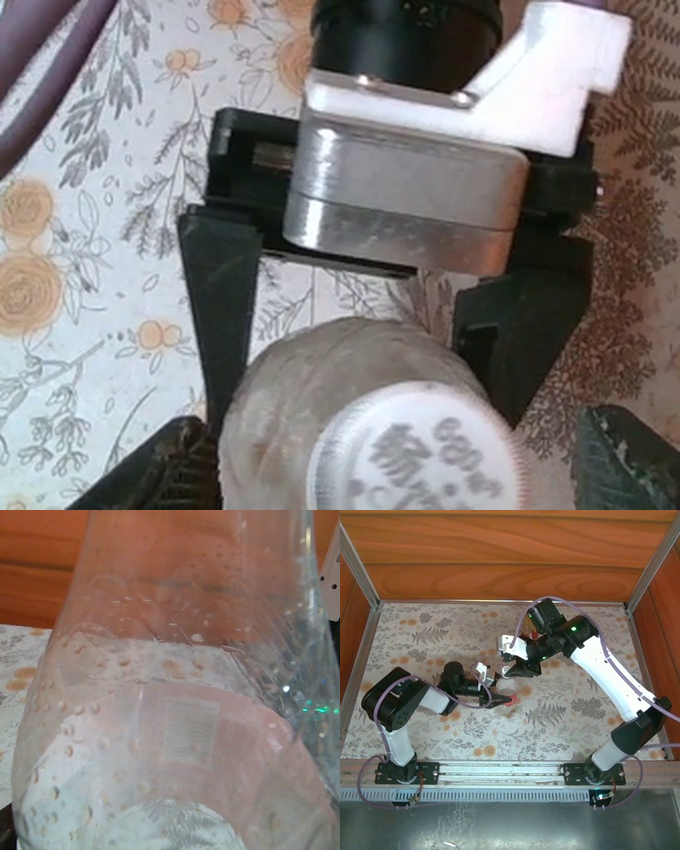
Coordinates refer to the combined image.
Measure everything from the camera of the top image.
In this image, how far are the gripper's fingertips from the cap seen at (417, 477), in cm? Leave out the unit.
0.5
